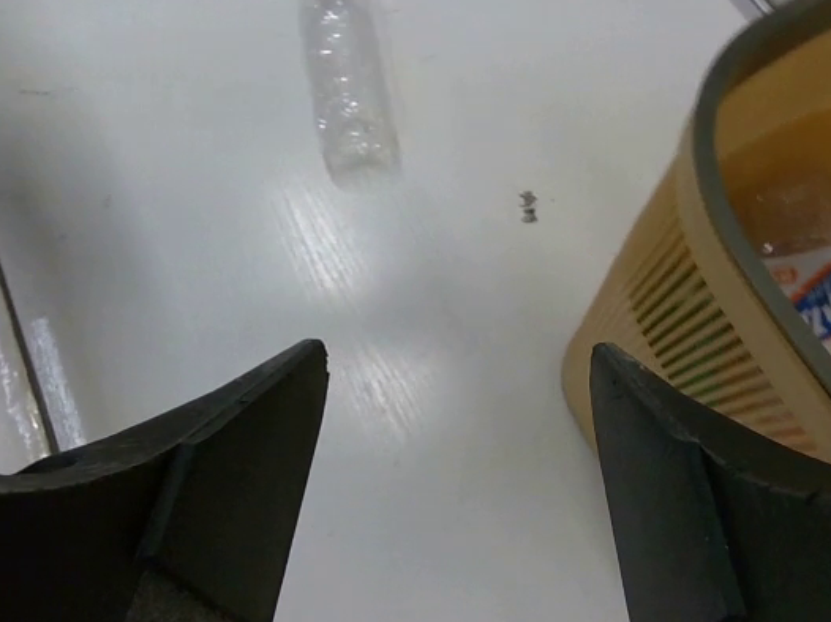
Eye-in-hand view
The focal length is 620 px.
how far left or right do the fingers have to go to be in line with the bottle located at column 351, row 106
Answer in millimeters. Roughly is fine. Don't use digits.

One hundred eight millimetres left

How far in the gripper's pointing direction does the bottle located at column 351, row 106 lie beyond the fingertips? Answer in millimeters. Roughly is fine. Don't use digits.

Three hundred seventy-four millimetres

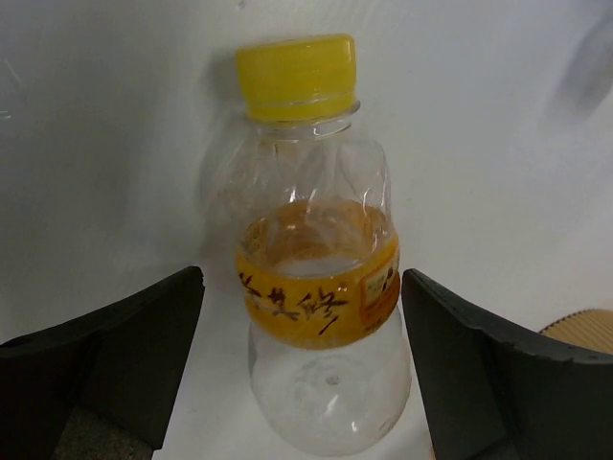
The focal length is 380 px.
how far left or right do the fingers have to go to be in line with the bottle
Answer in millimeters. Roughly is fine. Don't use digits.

Seven millimetres right

